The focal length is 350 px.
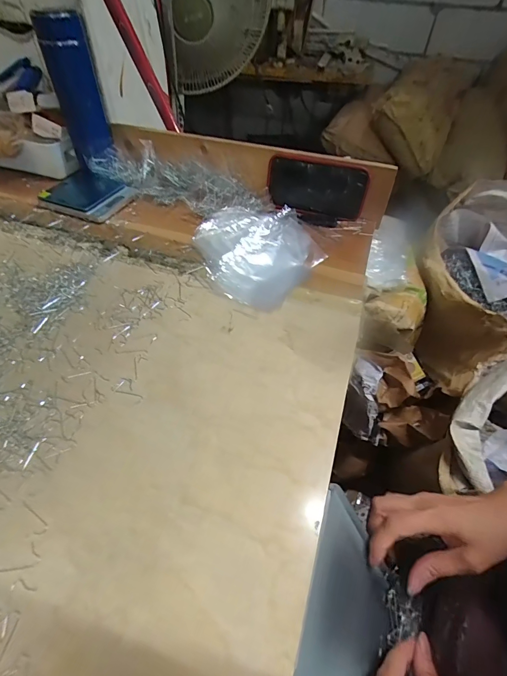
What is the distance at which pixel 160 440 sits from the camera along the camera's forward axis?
307 millimetres

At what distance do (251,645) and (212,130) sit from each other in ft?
7.45

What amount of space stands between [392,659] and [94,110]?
770 millimetres

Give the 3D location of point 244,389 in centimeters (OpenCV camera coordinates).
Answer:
(-0.9, 5.2, 34.9)

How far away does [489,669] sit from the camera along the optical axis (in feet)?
0.88

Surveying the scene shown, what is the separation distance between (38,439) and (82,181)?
501mm

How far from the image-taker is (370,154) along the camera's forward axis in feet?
5.16

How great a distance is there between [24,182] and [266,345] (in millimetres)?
537

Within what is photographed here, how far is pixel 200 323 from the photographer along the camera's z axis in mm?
404

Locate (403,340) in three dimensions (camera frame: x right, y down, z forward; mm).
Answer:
(297, 5, 685)

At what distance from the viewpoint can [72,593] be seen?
23.6 centimetres

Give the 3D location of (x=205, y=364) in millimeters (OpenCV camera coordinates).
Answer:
(-51, 28, 368)

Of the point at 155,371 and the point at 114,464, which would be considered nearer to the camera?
the point at 114,464

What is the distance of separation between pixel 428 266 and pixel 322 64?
126.1 centimetres

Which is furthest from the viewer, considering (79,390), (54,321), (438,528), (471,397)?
(471,397)

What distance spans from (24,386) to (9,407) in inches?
0.91

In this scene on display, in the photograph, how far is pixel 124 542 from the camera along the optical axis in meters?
0.26

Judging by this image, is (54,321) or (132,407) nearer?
(132,407)

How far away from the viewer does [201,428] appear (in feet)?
1.04

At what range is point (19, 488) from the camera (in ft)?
0.92

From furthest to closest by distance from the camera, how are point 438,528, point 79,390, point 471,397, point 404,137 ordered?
point 404,137
point 471,397
point 79,390
point 438,528

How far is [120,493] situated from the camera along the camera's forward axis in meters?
0.28
